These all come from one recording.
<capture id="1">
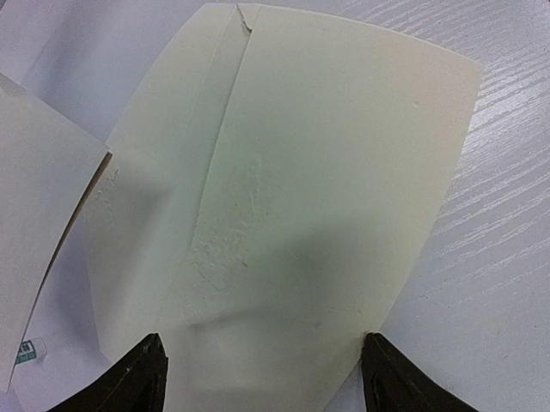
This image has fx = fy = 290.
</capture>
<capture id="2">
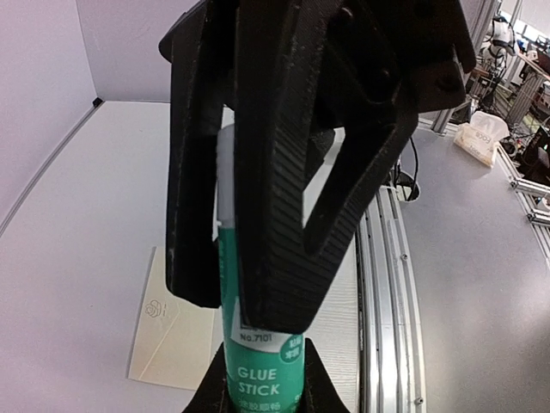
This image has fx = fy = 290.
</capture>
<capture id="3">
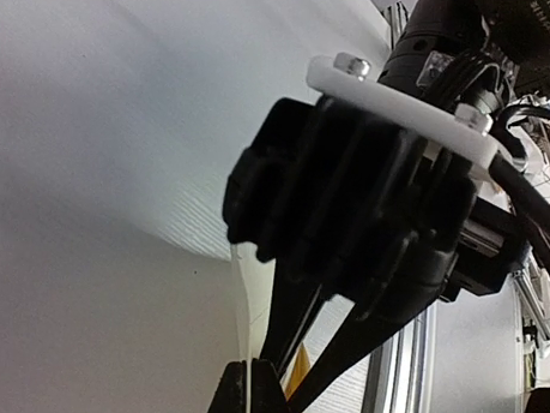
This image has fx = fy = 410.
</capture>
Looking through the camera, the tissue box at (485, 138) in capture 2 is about 67 cm away.
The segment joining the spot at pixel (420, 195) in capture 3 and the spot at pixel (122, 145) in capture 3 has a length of 17 cm.
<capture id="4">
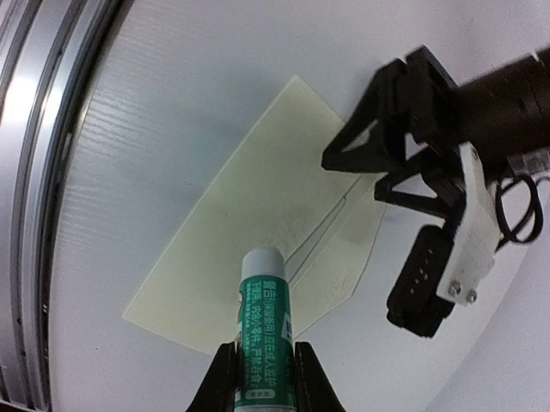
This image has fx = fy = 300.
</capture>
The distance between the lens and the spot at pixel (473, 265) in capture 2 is 47 cm.
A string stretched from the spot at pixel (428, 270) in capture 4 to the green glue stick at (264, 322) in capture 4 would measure 8 cm.
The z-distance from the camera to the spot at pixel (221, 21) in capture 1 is 12 cm.
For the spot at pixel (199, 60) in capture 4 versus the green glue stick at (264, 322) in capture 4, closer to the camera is the green glue stick at (264, 322) in capture 4.
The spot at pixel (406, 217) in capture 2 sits 53 cm from the camera.
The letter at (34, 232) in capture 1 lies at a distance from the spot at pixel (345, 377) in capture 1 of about 13 cm.
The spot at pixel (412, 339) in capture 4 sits 35 cm from the camera.
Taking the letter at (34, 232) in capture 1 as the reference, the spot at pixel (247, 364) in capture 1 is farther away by 3 cm.
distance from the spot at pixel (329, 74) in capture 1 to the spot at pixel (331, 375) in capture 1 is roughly 12 cm
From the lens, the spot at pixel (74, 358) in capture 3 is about 17 cm away.
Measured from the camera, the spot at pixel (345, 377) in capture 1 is 10 cm away.
